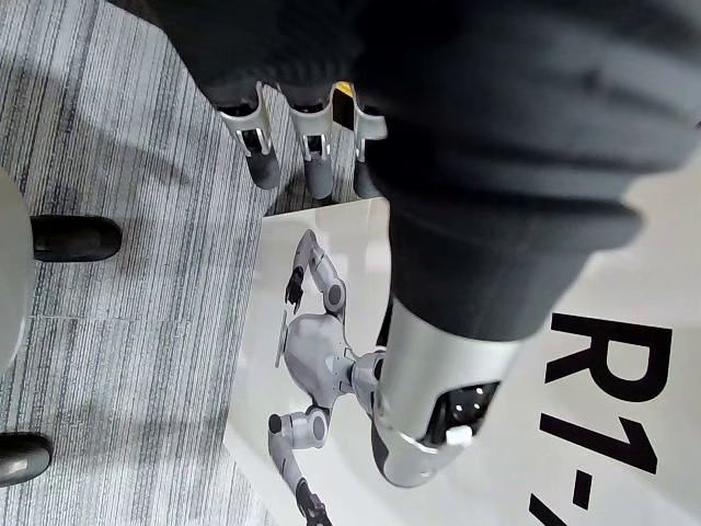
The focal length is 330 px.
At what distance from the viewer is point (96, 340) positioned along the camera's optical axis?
50.5 centimetres

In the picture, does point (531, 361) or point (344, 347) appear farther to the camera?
point (344, 347)

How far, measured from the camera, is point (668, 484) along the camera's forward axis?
0.17 m

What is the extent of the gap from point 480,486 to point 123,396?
55.1cm

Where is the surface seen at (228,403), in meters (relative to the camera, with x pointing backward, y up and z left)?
(-0.630, -0.254, 0.255)

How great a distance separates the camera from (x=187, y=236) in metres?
0.57

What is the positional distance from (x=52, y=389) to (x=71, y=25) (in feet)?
1.73

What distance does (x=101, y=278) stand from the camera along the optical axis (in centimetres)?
50.4

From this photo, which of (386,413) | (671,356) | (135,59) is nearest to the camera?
(386,413)

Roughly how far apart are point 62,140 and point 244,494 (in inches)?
27.18

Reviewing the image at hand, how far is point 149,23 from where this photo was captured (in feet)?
1.72

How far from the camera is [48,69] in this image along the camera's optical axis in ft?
1.48

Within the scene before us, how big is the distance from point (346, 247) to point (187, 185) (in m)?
0.33

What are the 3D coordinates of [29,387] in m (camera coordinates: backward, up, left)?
(-0.458, -0.165, 0.470)

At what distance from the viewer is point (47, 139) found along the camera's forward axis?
455mm

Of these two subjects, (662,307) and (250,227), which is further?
(250,227)

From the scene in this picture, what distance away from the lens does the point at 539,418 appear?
0.23 meters

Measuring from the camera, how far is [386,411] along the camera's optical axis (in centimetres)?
9.3

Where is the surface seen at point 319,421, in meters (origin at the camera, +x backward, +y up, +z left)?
(-0.417, -0.190, 0.053)

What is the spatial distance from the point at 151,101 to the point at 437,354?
65.0cm

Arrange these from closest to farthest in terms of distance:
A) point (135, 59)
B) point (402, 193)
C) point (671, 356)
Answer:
point (402, 193) < point (671, 356) < point (135, 59)

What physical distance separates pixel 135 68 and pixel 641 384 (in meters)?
0.72

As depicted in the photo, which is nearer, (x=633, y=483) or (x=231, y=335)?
(x=633, y=483)
